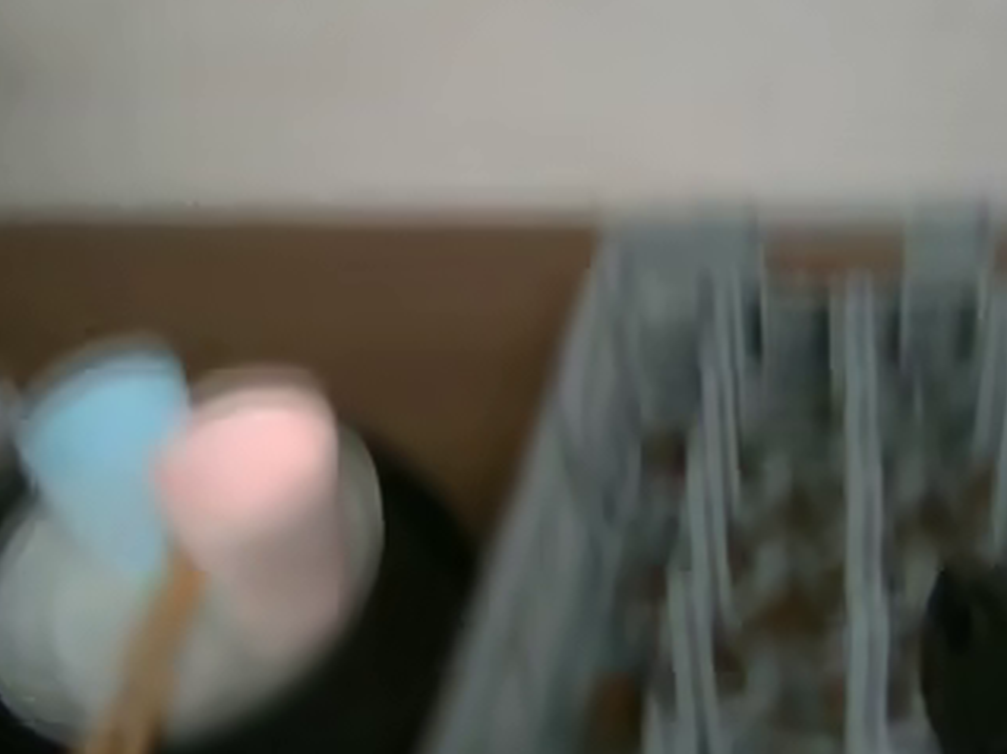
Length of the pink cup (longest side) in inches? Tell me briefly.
About 4.3 inches.
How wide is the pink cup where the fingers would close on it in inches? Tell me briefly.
2.7 inches or so.
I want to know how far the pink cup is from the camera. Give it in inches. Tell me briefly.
Roughly 17.4 inches.
